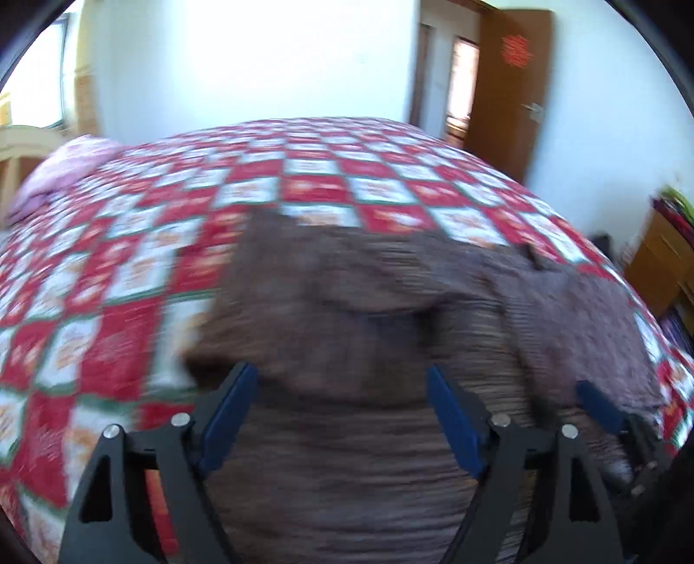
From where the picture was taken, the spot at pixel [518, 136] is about 153.4 cm away.
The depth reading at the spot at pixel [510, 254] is 24.7 cm.
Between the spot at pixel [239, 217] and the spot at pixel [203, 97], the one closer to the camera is the spot at pixel [239, 217].
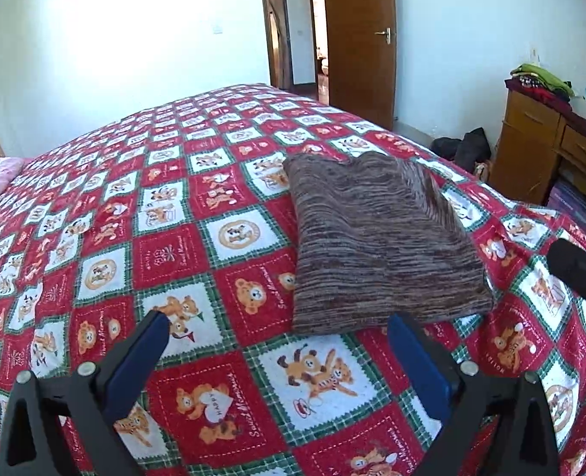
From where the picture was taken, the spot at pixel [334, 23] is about 203.5 cm away.
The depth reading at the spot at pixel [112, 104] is 158.1 cm.
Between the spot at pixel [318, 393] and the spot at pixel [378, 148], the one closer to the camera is the spot at pixel [318, 393].
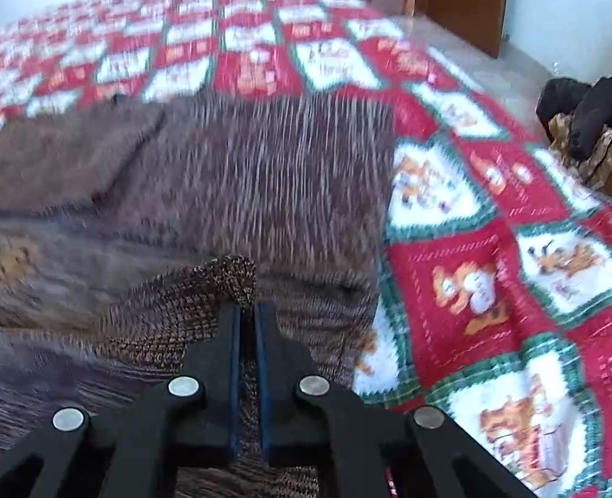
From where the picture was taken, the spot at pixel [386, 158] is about 25.8 cm away.
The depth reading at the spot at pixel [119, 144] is 28.7 cm.
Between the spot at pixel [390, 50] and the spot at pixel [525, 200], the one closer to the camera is the spot at pixel [525, 200].
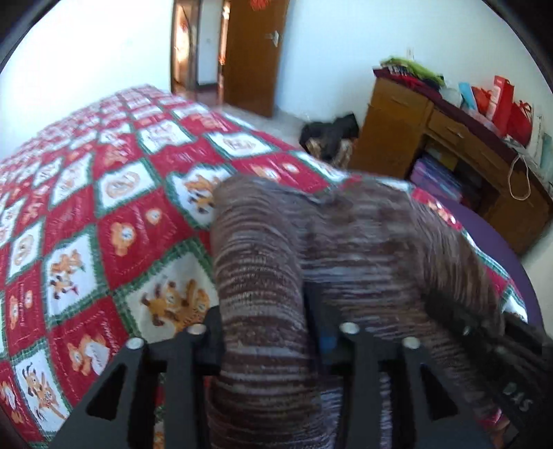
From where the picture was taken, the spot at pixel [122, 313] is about 12.0 cm away.
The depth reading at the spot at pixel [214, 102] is 253.4 cm.
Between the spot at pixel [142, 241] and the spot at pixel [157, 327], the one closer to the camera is the spot at pixel [157, 327].
